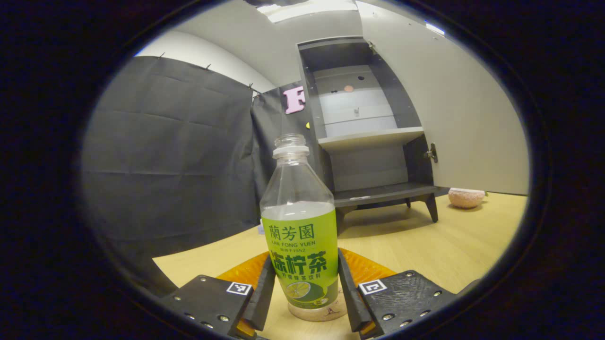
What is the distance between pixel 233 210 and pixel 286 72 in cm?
93.2

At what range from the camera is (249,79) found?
0.634 meters

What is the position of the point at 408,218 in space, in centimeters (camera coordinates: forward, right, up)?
(14.3, 13.0, -6.4)

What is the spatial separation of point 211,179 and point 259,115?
21.9 cm

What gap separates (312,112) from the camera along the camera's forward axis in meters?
0.141

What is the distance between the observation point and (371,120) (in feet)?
0.587

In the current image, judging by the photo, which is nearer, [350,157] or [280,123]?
[350,157]

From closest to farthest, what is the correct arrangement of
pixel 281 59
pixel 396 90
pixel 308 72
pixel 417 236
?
pixel 417 236 → pixel 396 90 → pixel 308 72 → pixel 281 59

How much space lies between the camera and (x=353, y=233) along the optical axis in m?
0.150

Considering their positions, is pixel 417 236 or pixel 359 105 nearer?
pixel 417 236

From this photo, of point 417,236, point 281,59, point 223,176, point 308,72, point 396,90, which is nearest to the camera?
point 417,236

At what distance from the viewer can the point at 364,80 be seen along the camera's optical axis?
184 millimetres

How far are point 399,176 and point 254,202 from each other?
27.7cm

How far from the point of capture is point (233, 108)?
0.318 metres

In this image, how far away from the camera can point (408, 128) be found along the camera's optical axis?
11.2cm

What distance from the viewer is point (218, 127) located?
0.274 meters

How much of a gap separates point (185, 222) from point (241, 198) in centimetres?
13.2

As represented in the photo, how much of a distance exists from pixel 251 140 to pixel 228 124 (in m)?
0.072

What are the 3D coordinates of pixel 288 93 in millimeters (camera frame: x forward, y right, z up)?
(354, -37, 240)

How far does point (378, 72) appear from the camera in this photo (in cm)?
16.0

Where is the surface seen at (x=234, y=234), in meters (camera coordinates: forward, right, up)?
(0.266, -0.138, -0.146)

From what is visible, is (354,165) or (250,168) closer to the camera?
(354,165)

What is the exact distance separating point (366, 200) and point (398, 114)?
13.7cm
